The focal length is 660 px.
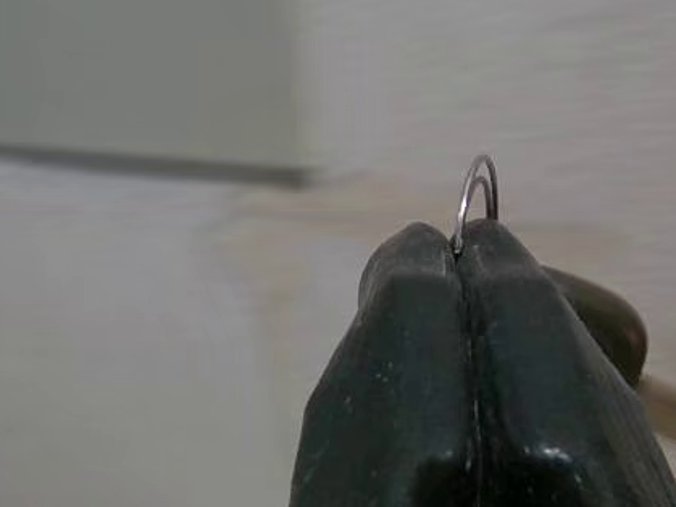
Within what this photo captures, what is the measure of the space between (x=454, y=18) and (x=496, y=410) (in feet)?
0.533

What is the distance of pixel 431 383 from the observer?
6.2cm

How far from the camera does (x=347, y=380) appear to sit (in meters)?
0.065

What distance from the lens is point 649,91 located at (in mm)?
183

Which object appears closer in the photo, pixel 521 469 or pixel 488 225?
pixel 521 469

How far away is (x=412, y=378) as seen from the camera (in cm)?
6.2

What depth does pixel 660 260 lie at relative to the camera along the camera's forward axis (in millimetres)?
205

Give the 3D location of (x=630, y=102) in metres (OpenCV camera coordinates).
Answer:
(0.088, -0.045, 0.186)

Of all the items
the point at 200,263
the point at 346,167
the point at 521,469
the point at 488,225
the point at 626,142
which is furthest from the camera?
the point at 200,263

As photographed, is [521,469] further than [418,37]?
No

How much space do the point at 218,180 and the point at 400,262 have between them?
198mm

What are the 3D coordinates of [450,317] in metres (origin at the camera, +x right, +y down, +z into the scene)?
(0.012, 0.007, 0.069)

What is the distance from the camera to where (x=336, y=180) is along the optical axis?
0.243 m

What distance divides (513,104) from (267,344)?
0.159 meters

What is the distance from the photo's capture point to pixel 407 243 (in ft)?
0.288

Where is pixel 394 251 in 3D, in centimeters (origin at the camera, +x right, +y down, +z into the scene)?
(0.8, 0.0, 8.6)

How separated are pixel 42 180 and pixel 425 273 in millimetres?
278

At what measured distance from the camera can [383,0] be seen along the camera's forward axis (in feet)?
0.664

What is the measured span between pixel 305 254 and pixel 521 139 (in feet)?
0.334

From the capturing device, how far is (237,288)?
0.291 meters

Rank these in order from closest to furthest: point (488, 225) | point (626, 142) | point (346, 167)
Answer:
1. point (488, 225)
2. point (626, 142)
3. point (346, 167)

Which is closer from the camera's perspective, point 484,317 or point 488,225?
point 484,317

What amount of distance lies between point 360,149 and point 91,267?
0.162m
